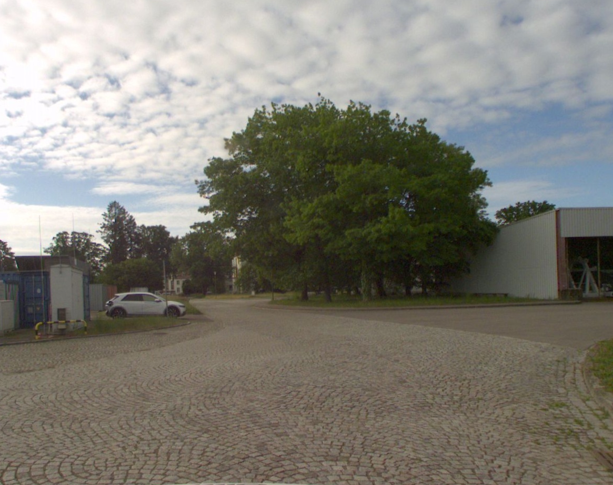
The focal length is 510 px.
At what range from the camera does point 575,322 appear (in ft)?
62.7

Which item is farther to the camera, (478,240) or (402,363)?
(478,240)

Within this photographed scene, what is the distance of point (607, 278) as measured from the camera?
125 feet

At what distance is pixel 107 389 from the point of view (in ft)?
25.1

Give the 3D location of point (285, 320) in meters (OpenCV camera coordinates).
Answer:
(-1.15, 3.72, 24.32)

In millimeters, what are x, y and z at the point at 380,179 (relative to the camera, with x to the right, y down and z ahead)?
(4280, -3726, 33498)

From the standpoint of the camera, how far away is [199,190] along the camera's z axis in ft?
155

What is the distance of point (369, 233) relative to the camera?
32358 mm

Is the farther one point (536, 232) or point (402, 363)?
point (536, 232)

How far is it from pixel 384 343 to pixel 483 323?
7.28 meters

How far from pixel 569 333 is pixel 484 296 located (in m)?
19.5

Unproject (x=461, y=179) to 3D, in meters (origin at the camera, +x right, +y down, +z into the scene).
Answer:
(9.74, -3.91, 36.38)

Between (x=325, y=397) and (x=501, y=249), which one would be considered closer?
(x=325, y=397)

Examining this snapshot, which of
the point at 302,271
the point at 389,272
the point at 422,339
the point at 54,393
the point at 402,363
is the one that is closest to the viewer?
the point at 54,393

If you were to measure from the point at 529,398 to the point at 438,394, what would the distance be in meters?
1.15

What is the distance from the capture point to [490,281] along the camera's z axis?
4077 cm

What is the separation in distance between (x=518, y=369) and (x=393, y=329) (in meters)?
8.10

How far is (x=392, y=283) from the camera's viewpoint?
1923 inches

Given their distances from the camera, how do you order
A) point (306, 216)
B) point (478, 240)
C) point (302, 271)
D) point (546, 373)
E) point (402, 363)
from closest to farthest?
1. point (546, 373)
2. point (402, 363)
3. point (306, 216)
4. point (478, 240)
5. point (302, 271)

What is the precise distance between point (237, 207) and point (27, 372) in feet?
97.0

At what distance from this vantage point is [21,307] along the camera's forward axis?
2149 centimetres

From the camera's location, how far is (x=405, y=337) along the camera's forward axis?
579 inches

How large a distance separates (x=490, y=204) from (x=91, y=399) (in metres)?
45.2
